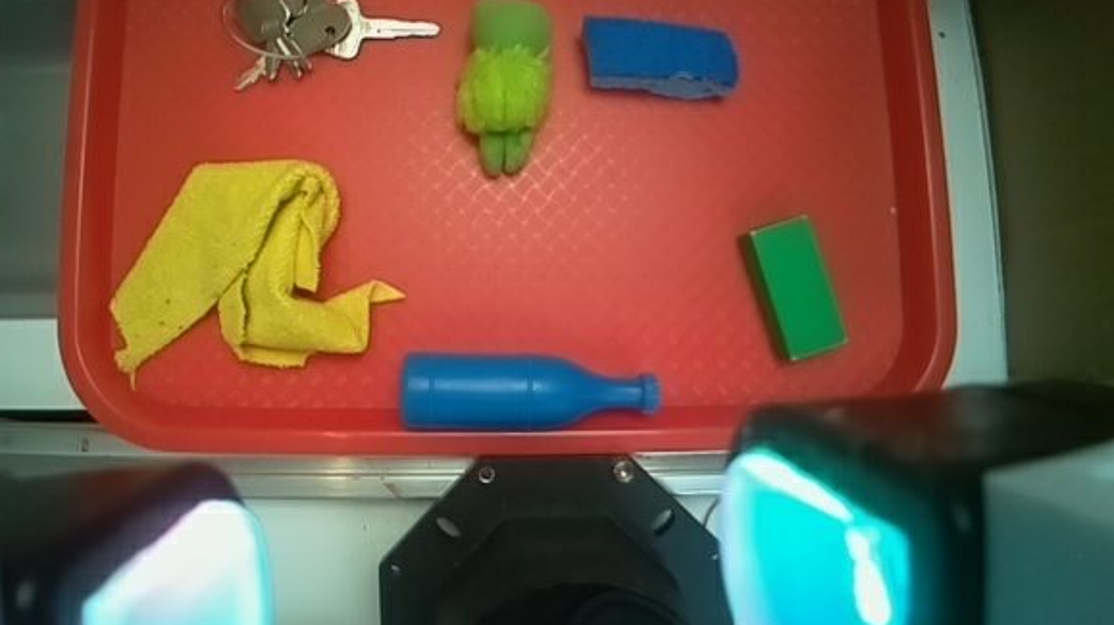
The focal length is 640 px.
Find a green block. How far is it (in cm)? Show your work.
Location: (793, 285)
Edge pixels: (773, 225), (814, 355)
Apparent size = sqrt((814 - 773)^2 + (355 - 225)^2) = 136 px
Actual size: about 6.2 cm
Distance = focal length * actual size / apparent size = 640 * 6.2 / 136 = 29.2 cm
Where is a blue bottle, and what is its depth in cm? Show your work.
Location: (516, 391)
Edge pixels: (401, 392), (660, 392)
Apparent size = 660 - 401 = 259 px
Actual size: about 11.2 cm
Distance = focal length * actual size / apparent size = 640 * 11.2 / 259 = 27.7 cm
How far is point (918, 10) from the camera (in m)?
0.292
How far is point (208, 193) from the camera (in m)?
0.289
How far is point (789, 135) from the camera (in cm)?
30.5
